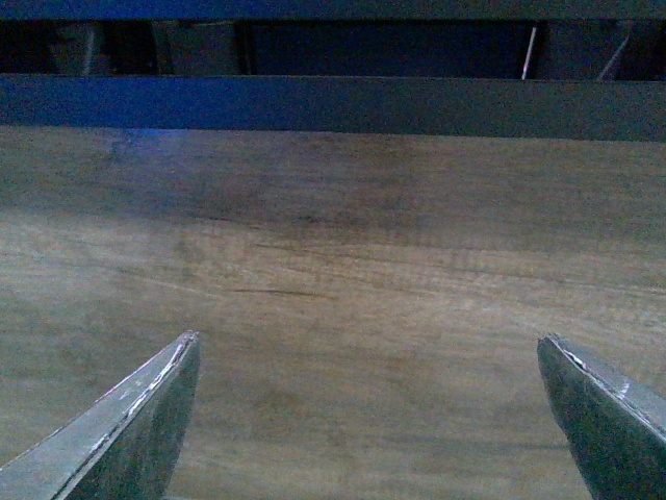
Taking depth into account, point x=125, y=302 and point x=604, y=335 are 36 cm apart.
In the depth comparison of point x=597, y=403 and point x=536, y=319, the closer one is point x=597, y=403.
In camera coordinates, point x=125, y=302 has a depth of 33 cm.
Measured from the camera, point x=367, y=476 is 41 cm away.
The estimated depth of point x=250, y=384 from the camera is 36 cm.
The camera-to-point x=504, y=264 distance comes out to 28 cm.
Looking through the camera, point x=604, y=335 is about 30 cm away.
